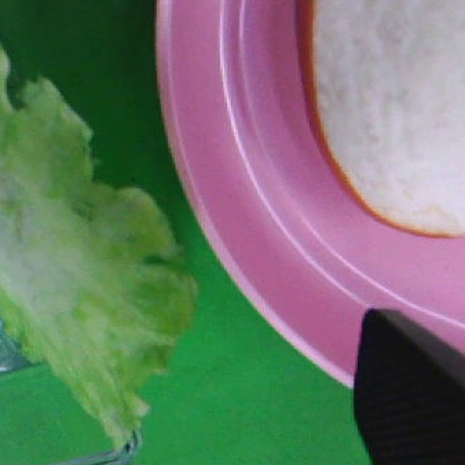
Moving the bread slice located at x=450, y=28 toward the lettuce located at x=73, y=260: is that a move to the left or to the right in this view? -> Left.
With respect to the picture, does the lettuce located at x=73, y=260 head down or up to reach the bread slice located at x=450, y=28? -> Up.
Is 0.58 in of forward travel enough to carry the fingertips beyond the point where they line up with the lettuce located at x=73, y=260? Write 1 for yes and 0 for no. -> 0
